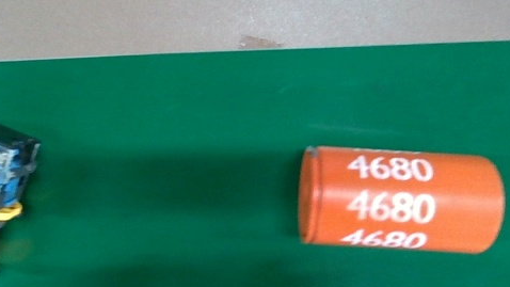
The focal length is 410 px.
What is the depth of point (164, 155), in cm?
20.6
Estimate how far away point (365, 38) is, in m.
0.26
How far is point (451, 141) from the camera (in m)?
0.20
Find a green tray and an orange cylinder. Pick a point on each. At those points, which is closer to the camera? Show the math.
Green tray: pixel (161, 193), depth ≈ 20.9 cm
Orange cylinder: pixel (375, 198), depth ≈ 17.1 cm
Comparison: 17.1 < 20.9
Closer to the camera: orange cylinder
